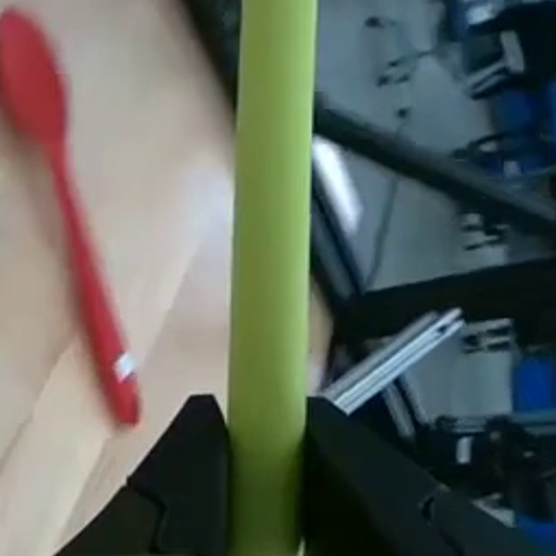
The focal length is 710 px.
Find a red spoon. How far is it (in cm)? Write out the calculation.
Pixel: (27, 75)
Edges: (8, 9), (126, 424)
Size in pixels = sqrt((126 - 8)**2 + (424 - 9)**2) = 431 px
Actual size ~ 19.7 cm
Distance from the camera = focal length * actual size / size in pixels = 710 * 19.7 / 431 = 32.5 cm
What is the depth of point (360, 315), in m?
0.605
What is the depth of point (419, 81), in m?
4.257
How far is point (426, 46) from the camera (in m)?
4.226
